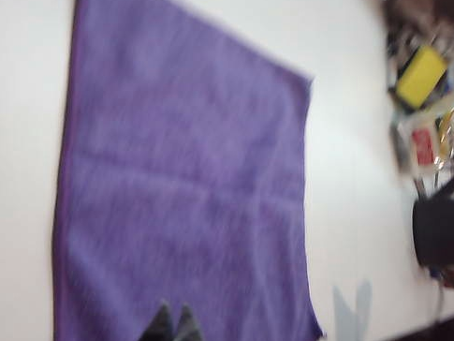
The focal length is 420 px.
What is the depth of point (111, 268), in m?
0.237
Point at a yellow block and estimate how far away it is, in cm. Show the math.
Location: (421, 75)
Edge pixels: (403, 102), (437, 51)
Apparent size = sqrt((437 - 403)^2 + (102 - 51)^2) = 61 px
Real size: about 11.5 cm
Distance from the camera = focal length * real size / apparent size = 420 * 11.5 / 61 = 79.2 cm
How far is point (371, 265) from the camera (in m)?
0.618
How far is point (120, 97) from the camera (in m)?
0.253
